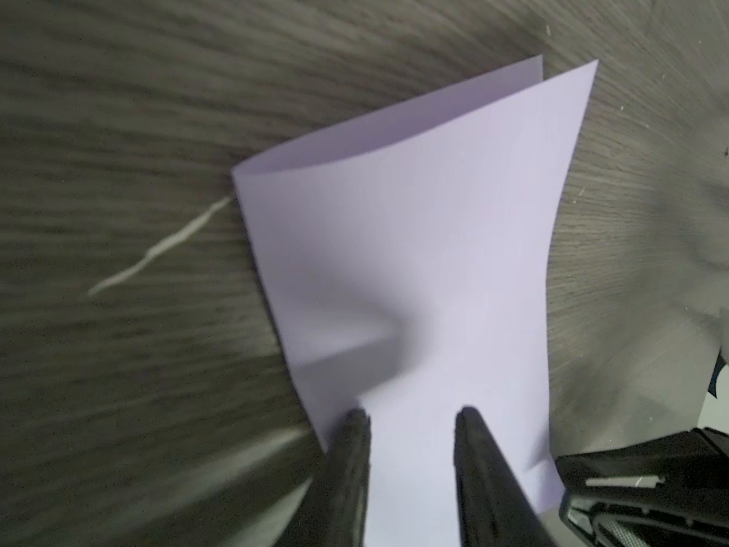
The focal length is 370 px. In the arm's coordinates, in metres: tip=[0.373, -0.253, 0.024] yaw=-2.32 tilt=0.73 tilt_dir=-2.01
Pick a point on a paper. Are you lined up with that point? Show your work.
Paper: at (401, 338)
Going straight down, the gripper lands at: (380, 411)
Gap right in the image: about 0.007 m
Gap up in the image: about 0.019 m
Image right, in the arm's axes = (cos(yaw), sin(yaw)) = (cos(-2.32), sin(-2.32)) = (-0.681, -0.732)
Image up, in the arm's axes = (-sin(yaw), cos(yaw)) = (0.732, -0.681)
Move = gap right * image right + gap up * image up = 0.007 * (-0.681, -0.732) + 0.019 * (0.732, -0.681) = (0.009, -0.018) m
New position = tip + move = (0.373, -0.253) + (0.009, -0.018) = (0.382, -0.271) m
Length of the move = sqrt(0.009^2 + (-0.018)^2) = 0.02012 m
Lined up (within 0.02 m)? 0.02012 >= 0.02, so no
